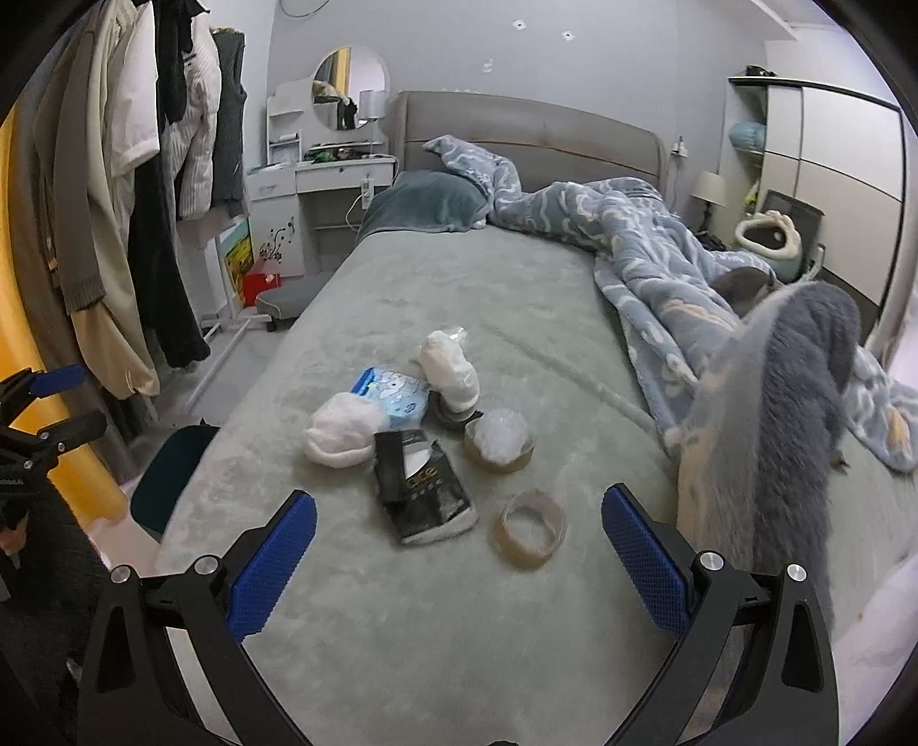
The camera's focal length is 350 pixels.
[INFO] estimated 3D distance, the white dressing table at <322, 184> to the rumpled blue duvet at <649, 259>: 150.6 centimetres
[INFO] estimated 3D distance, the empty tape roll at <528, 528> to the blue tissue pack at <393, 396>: 16.7 centimetres
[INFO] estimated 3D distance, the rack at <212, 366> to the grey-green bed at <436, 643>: 129.7 centimetres
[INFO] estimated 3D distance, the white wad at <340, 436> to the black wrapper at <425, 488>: 6.8 centimetres
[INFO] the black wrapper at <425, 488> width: 5.5 centimetres
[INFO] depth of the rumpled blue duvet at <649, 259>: 56.6 centimetres
